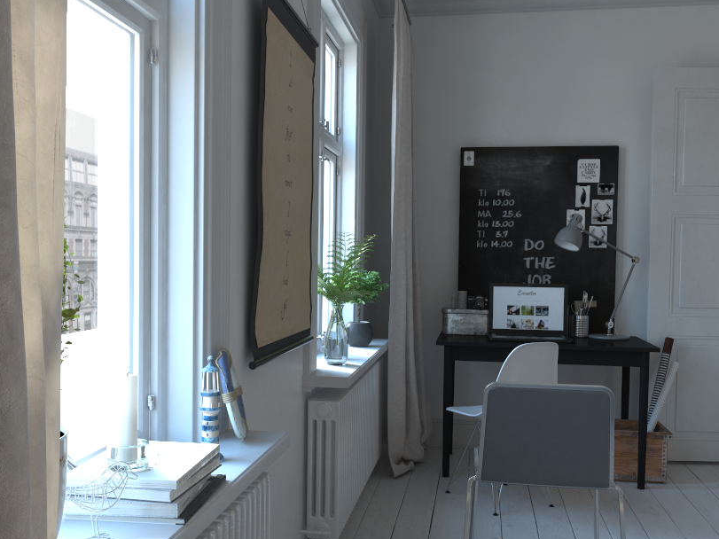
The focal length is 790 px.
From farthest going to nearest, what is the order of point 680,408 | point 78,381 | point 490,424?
point 680,408, point 490,424, point 78,381

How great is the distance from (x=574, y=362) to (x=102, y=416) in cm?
309

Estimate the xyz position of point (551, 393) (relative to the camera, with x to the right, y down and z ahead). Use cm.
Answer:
(64, 41, 262)

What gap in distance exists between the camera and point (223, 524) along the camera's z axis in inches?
65.0

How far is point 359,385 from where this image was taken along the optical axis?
354 centimetres

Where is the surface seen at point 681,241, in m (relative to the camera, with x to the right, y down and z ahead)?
(1.90, -0.16, 4.70)

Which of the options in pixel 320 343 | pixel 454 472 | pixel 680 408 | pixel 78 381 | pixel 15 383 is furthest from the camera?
pixel 680 408

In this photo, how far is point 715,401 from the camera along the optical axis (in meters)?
4.71

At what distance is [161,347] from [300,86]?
1.24m

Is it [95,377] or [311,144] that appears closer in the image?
[95,377]

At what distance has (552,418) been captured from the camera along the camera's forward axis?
264cm

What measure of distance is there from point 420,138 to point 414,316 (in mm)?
1167

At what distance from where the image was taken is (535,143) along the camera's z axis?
16.3 feet

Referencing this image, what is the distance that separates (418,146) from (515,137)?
0.61m

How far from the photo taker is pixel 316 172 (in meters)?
3.14

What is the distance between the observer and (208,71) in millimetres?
1887

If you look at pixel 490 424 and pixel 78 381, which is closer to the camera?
pixel 78 381

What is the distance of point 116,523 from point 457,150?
4043 mm

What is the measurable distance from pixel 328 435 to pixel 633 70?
317cm

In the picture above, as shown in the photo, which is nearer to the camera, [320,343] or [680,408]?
[320,343]

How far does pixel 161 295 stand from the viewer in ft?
6.04

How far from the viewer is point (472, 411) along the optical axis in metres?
4.00

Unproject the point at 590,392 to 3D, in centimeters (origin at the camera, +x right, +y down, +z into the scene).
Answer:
(76, 40, 260)
